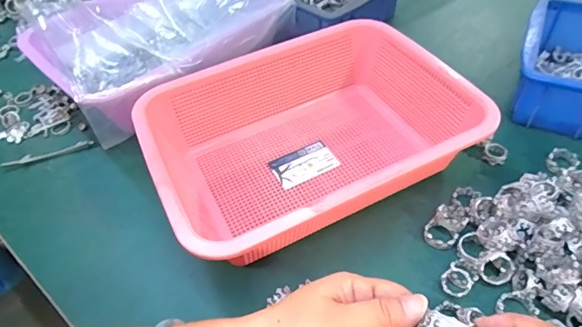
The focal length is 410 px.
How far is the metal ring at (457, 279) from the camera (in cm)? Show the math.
Opposite edges: (463, 266), (443, 291)
True size ≈ 2.6 cm
Size in the image = sqrt((463 - 443)^2 + (291 - 266)^2) = 32 px
Depth = focal length * true size / size in the image = 410 * 2.6 / 32 = 33.3 cm
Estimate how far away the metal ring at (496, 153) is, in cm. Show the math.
Opposite edges: (482, 153), (508, 153)
True size ≈ 2.7 cm
Size in the image = 508 - 482 = 26 px
Depth = focal length * true size / size in the image = 410 * 2.7 / 26 = 42.6 cm
